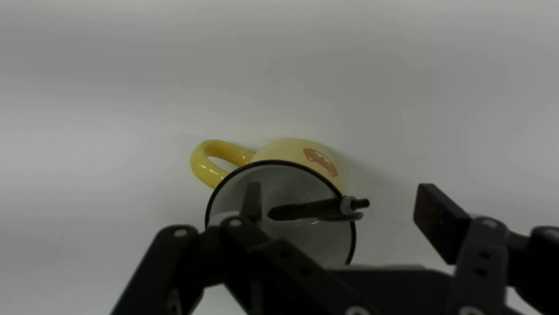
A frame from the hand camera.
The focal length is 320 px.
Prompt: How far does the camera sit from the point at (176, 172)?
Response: 0.295 m

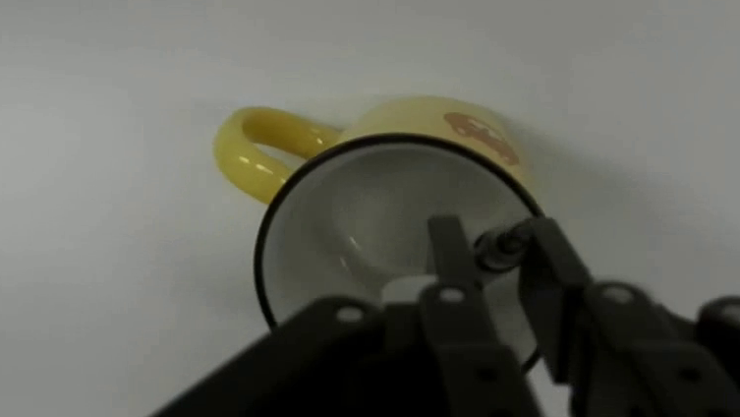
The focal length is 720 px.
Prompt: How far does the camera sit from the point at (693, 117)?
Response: 0.271 m

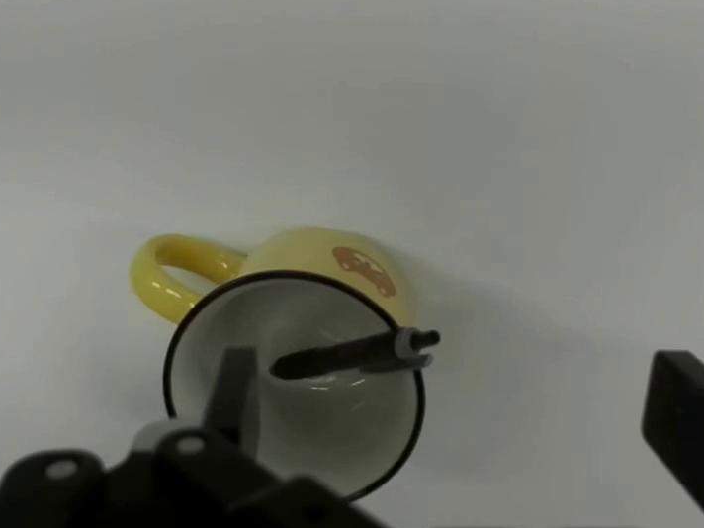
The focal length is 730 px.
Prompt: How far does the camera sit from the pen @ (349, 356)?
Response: 0.266 m

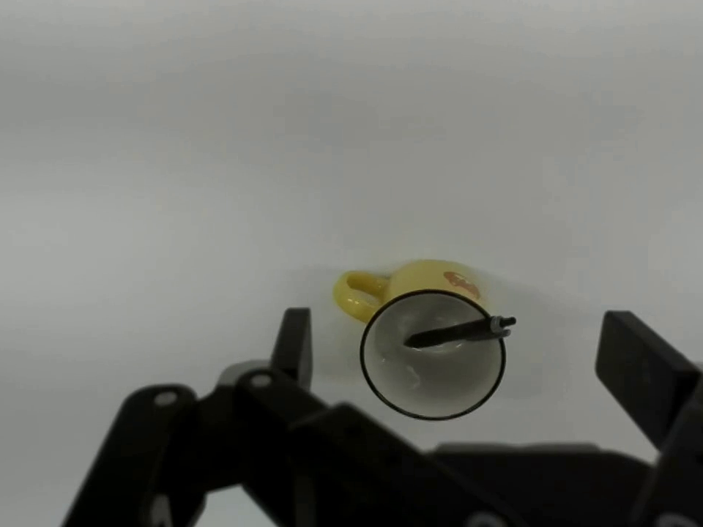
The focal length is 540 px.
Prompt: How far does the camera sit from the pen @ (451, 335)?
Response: 0.370 m

